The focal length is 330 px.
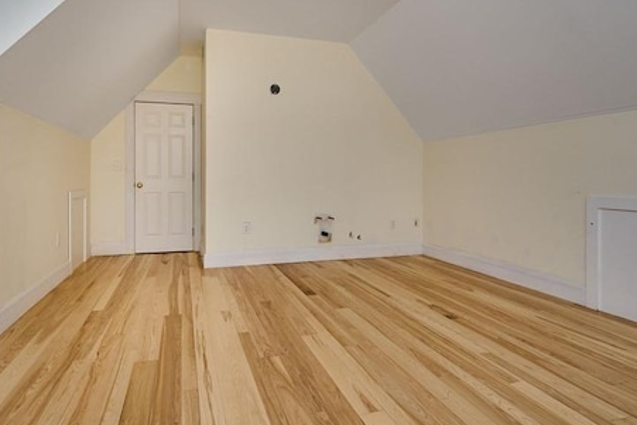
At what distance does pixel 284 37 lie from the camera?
328cm

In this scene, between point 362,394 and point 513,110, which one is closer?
point 362,394

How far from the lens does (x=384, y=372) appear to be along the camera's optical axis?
1572 millimetres

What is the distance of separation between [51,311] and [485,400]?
2.45 metres

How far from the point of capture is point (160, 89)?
141 inches

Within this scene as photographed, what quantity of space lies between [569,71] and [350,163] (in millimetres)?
1922

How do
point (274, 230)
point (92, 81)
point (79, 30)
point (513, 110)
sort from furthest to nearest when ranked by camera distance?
point (274, 230) → point (513, 110) → point (92, 81) → point (79, 30)

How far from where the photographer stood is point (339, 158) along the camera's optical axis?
12.0 feet

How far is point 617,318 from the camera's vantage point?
7.88 feet

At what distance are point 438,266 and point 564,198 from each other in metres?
1.23

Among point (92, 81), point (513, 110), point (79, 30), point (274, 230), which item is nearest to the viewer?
point (79, 30)

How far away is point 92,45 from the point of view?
193cm

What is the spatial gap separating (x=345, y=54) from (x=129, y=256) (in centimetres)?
335

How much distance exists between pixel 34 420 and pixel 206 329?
865 mm

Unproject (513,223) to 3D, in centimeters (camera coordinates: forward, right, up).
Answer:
(306, 162, -8)

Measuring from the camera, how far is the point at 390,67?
133 inches

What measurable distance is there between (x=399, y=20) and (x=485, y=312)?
2.40 metres

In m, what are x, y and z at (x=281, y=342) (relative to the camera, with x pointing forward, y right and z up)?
(1.77, -0.22, -0.69)

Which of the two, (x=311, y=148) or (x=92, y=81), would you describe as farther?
(x=311, y=148)

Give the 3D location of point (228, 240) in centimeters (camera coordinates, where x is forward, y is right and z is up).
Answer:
(324, -95, -28)

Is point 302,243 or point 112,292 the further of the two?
point 302,243

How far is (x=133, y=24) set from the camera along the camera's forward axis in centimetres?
219

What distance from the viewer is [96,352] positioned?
1538mm
